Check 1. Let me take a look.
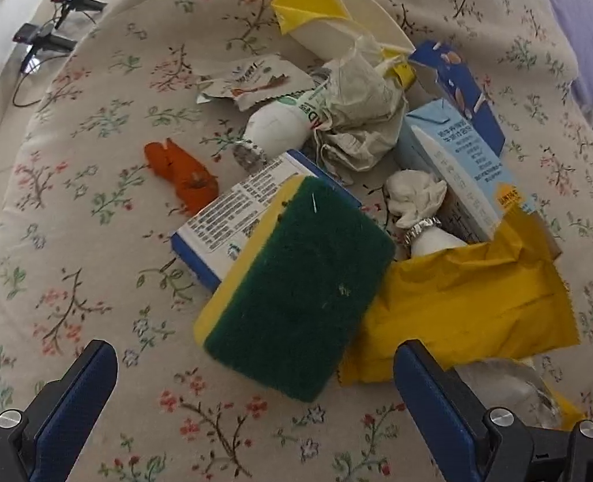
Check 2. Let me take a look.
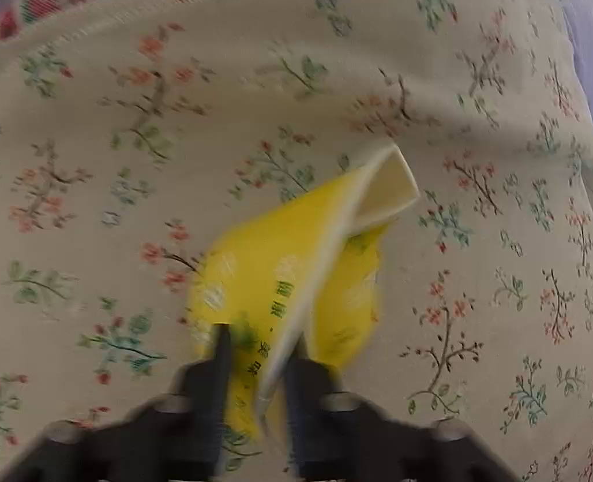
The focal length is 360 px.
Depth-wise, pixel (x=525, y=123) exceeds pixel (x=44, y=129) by 4.4 cm.
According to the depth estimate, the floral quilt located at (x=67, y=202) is 17.4 cm from the camera.
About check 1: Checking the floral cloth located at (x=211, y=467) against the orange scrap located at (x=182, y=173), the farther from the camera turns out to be the orange scrap.
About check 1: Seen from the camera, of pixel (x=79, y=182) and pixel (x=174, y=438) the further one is pixel (x=79, y=182).
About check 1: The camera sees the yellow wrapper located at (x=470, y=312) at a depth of 15.7 cm.
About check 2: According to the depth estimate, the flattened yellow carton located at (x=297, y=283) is 10.0 cm from the camera.
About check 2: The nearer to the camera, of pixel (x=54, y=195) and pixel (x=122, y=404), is pixel (x=122, y=404).
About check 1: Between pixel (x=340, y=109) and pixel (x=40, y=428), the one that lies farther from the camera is pixel (x=340, y=109).
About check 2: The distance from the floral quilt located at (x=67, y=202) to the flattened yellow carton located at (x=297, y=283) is 15.5 cm.
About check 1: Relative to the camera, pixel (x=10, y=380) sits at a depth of 15.4 cm.
